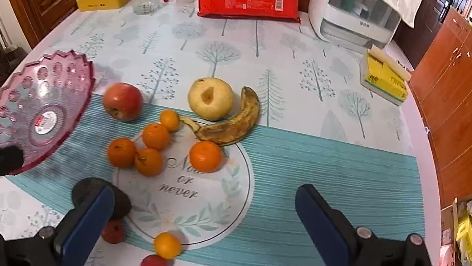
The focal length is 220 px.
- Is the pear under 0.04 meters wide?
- no
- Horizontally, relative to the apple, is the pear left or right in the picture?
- right
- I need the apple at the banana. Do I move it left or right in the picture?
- right
